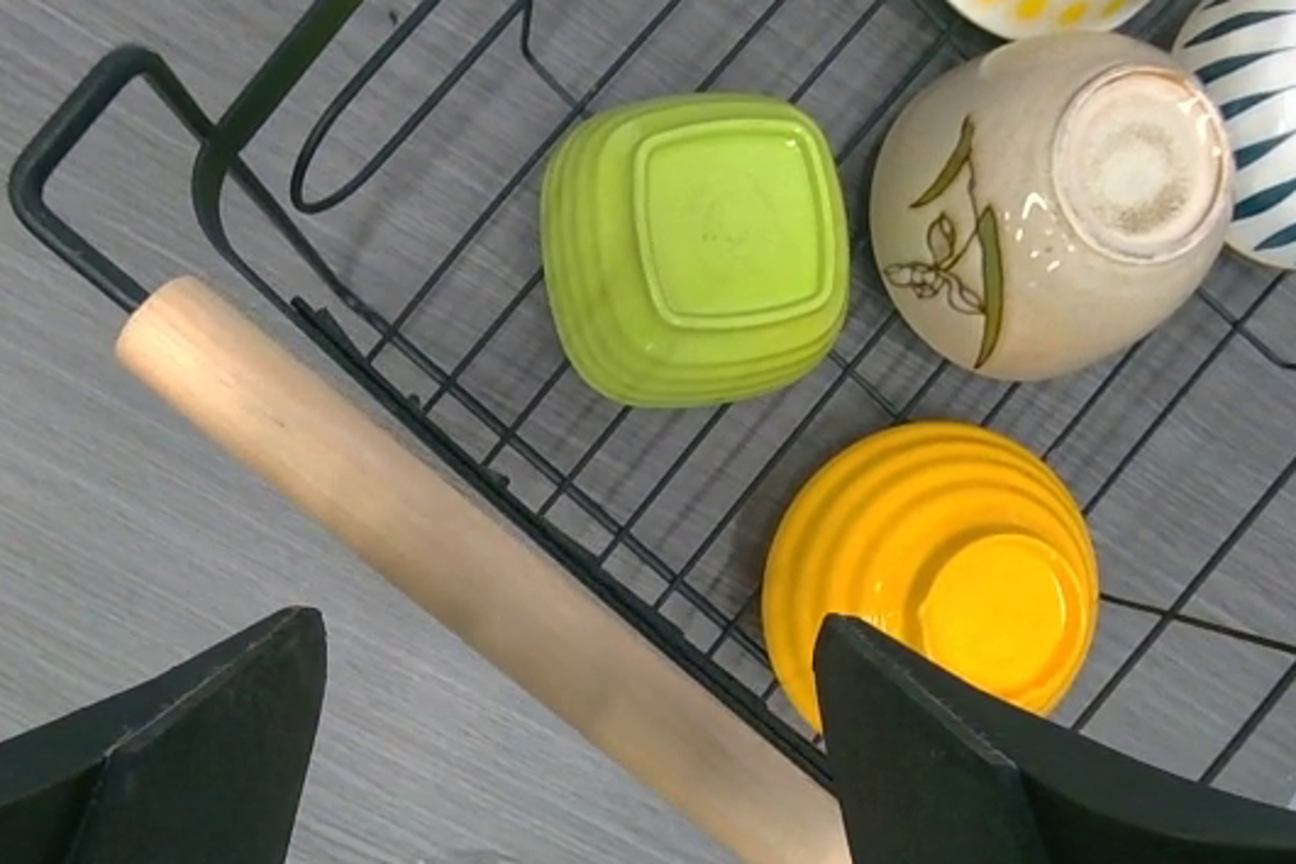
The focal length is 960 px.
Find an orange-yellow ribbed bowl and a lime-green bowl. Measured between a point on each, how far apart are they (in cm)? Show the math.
Orange-yellow ribbed bowl: pixel (933, 567), depth ≈ 30.2 cm
Lime-green bowl: pixel (694, 247), depth ≈ 28.1 cm
Difference across the image ≈ 12.3 cm
Depth difference = 30.2 - 28.1 = 2.1 cm
Straight-line distance = sqrt(difference across the image^2 + depth difference^2) = sqrt(12.3^2 + 2.1^2) = 12.5 cm
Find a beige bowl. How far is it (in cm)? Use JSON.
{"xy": [1048, 198], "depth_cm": 28.5}
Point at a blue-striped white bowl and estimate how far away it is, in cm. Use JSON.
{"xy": [1287, 86], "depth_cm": 31.2}
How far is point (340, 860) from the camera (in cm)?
35.0
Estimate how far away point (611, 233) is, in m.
0.28
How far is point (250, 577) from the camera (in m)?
0.34
